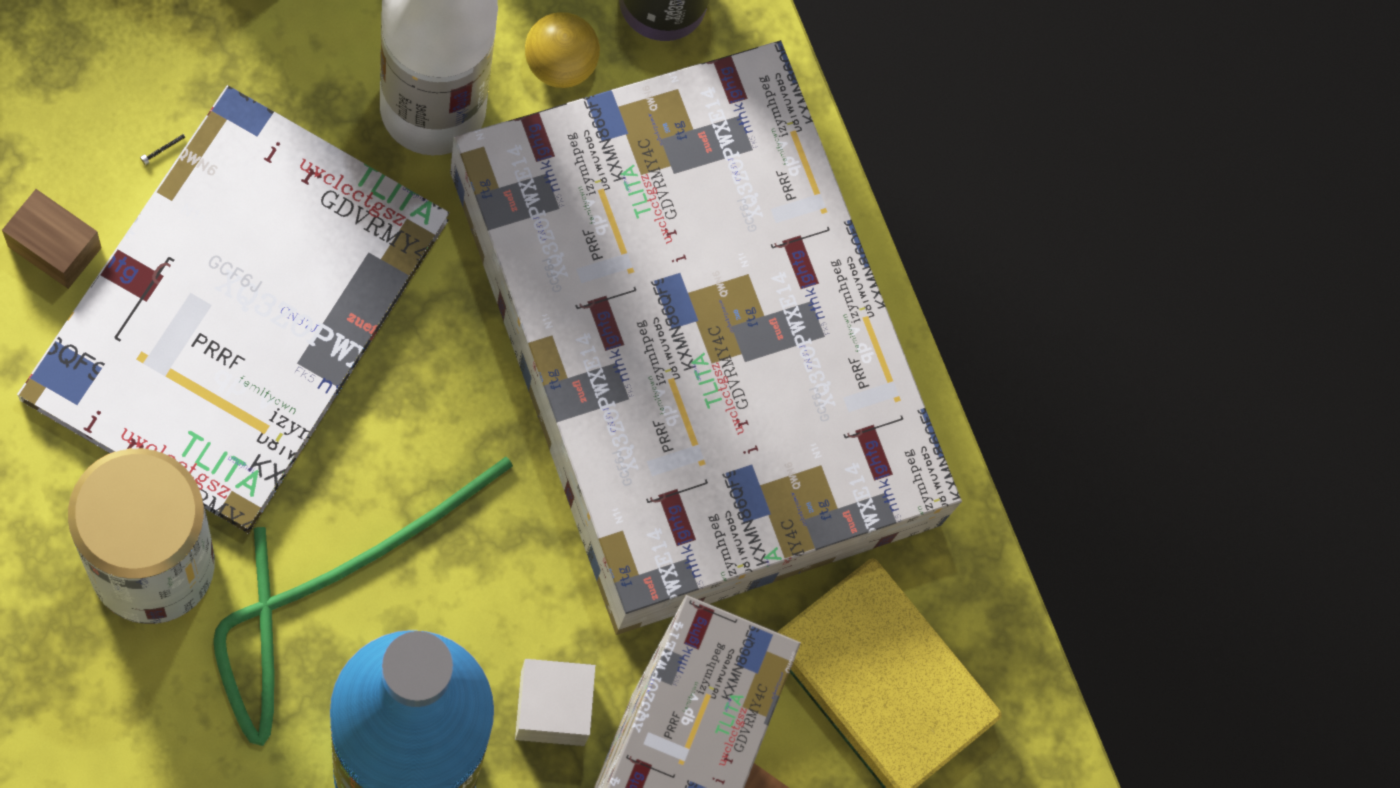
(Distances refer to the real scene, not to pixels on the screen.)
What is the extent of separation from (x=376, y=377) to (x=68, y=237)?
0.18 meters

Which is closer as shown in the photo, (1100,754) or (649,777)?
(649,777)

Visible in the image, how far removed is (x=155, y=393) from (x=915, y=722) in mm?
444

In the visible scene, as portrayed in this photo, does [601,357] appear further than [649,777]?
Yes

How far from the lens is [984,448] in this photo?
233.0cm

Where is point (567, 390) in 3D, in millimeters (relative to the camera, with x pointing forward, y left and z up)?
(1495, 70, 2)

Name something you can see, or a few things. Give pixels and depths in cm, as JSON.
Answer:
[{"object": "box", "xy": [700, 334], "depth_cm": 151.2}, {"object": "block", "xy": [52, 238], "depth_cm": 151.6}]

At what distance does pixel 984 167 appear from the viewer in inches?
94.45

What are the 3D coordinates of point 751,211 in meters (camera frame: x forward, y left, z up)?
(1.535, -0.028, 0.099)

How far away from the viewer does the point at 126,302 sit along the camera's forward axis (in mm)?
1526

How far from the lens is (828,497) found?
1.50 metres

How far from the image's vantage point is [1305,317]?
2.40 m

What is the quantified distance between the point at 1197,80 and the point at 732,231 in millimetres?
1021

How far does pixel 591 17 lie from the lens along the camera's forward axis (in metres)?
1.62

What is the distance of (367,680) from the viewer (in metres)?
1.27

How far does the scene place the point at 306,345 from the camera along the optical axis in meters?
1.53

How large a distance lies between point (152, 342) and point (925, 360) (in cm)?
42.7

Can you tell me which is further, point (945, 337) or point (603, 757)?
point (945, 337)
